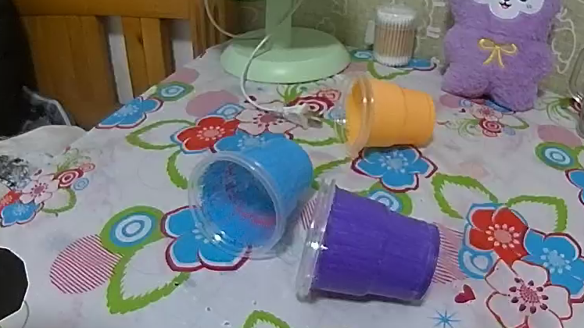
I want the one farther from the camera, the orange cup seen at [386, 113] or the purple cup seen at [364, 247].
The orange cup
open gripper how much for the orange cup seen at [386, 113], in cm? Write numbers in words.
Six centimetres
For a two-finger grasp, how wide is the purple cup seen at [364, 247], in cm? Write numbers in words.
Eight centimetres
